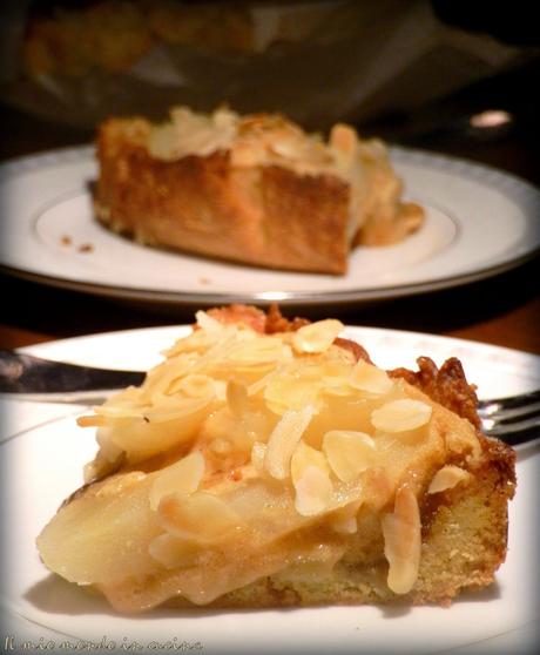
**Question:** At what distance from the camera does the toasted almond flake near (x=403, y=541) appear (centimeters)? Reply in plain English.
**Answer:** The depth is 32.4 centimeters.

**Question:** At what distance from the camera does point (x=11, y=515) appear (centimeters)? Reply in plain English.
**Answer:** The depth is 35.3 centimeters.

**Question:** At what distance from the camera does point (x=180, y=356) appear (centimeters)? Reply in plain English.
**Answer:** The depth is 36.6 centimeters.

**Question:** At what distance from the camera does the almond tart near (x=284, y=478) appear (centimeters)? Reply in plain English.
**Answer:** The depth is 32.2 centimeters.

**Question:** At what distance from the camera does point (x=235, y=409) appear (centimeters)? Reply in plain English.
**Answer:** The depth is 33.6 centimeters.

**Question:** At what distance from the camera does point (x=204, y=494) appear (centimeters)? Reply in plain English.
**Answer:** The depth is 31.9 centimeters.

**Question:** Distance from point (x=11, y=515) to the toasted almond flake near (x=403, y=541) (centimeters)? Reply in plain English.
**Answer:** Around 8.5 centimeters.

**Question:** Point (x=204, y=494) and the almond tart near (x=284, y=478): distance (centimeters)? Reply in plain English.
**Answer:** ~1.6 centimeters

